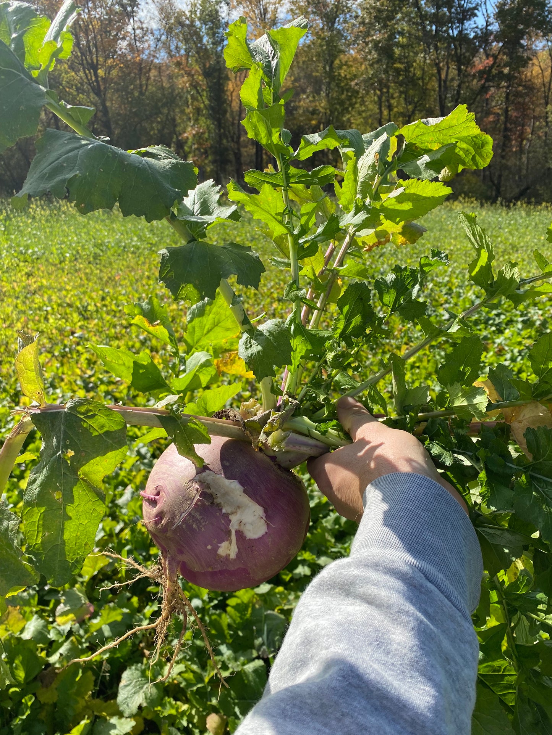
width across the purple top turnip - 140 mm
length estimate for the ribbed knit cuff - 96 mm
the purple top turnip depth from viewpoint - 506 mm
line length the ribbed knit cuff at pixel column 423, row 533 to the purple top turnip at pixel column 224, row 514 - 179 mm
